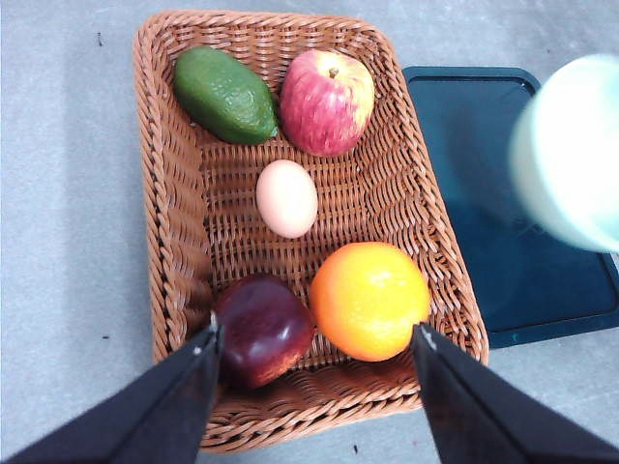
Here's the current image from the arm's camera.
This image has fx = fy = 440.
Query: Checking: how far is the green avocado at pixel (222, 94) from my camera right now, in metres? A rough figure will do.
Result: around 0.31 metres
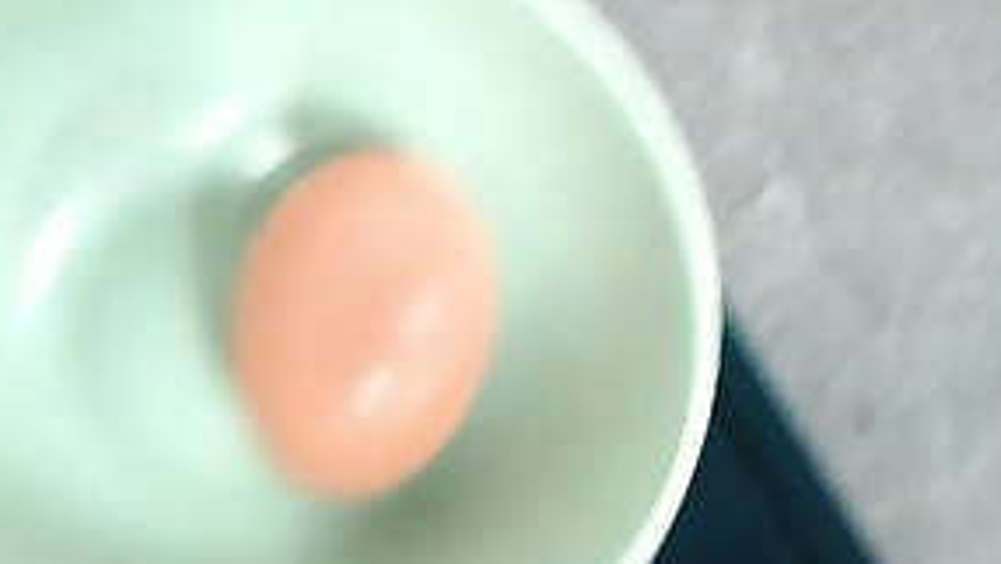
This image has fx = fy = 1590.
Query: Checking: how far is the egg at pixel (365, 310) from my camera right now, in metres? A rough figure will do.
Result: around 0.28 metres
